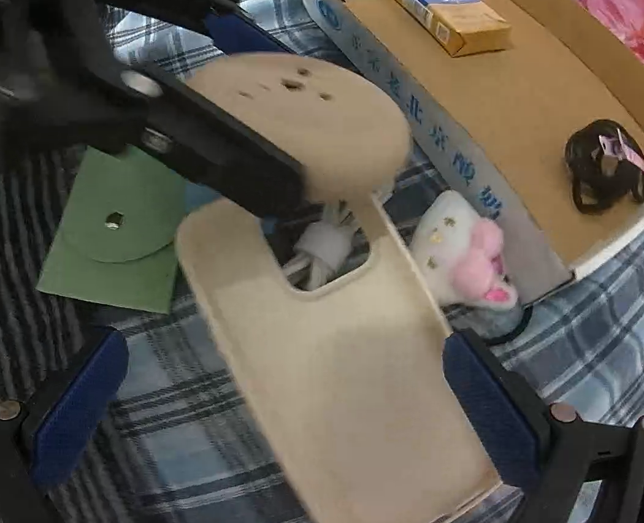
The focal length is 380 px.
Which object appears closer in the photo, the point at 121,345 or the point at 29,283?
the point at 121,345

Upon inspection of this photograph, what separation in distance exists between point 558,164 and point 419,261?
0.111 m

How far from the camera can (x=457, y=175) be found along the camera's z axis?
0.501 feet

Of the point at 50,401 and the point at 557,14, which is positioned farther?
the point at 557,14

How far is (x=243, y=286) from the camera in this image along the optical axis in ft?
0.390

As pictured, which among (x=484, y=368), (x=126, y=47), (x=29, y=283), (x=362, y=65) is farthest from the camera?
(x=126, y=47)

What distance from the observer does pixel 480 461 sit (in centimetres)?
11.7

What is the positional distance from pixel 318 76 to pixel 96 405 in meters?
0.131

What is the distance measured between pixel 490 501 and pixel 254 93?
0.574ft

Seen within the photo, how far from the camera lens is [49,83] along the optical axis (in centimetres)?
5.1

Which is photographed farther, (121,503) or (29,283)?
(29,283)

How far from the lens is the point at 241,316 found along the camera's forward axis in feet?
0.377

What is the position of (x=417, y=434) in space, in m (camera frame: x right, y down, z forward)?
(0.033, 0.059, 0.116)

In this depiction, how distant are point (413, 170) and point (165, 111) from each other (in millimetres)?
127

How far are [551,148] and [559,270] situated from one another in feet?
0.324

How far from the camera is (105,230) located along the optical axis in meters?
0.149

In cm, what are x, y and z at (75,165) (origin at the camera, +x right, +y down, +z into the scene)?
(-13.9, -5.2, 17.5)

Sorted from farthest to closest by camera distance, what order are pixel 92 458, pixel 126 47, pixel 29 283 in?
pixel 126 47 > pixel 29 283 > pixel 92 458

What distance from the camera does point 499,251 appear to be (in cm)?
13.3

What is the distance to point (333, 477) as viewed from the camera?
0.106 m

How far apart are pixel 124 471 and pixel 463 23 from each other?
0.290 meters

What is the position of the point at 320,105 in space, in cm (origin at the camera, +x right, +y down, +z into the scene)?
(0.0, -5.0, 11.3)

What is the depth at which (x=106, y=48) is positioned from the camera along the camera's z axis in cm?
6.5
